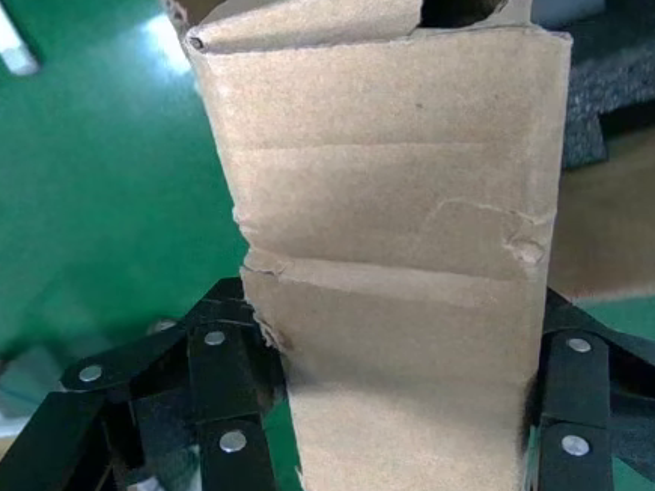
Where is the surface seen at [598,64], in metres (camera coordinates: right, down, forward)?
(0.192, -0.129, 0.466)

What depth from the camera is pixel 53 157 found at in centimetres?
152.3

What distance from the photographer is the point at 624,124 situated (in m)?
0.522

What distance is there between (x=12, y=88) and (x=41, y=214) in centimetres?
34.2

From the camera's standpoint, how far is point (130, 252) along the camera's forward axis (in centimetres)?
162.7

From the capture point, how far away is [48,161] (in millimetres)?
1535

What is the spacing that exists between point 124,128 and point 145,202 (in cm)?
18.6

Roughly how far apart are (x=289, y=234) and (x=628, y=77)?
42.6 centimetres

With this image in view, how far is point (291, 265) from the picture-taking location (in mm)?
122

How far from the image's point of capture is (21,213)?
1.662 meters

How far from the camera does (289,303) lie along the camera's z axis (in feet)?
0.413

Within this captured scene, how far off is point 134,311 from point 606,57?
1.500 meters

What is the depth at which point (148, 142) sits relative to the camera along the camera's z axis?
1417 mm

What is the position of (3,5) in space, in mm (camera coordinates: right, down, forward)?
(-663, -492, 1322)

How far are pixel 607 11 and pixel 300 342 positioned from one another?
483 millimetres

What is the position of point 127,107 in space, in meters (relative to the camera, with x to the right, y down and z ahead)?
(-0.425, -0.292, 1.380)

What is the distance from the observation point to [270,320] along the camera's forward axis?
13.0 centimetres
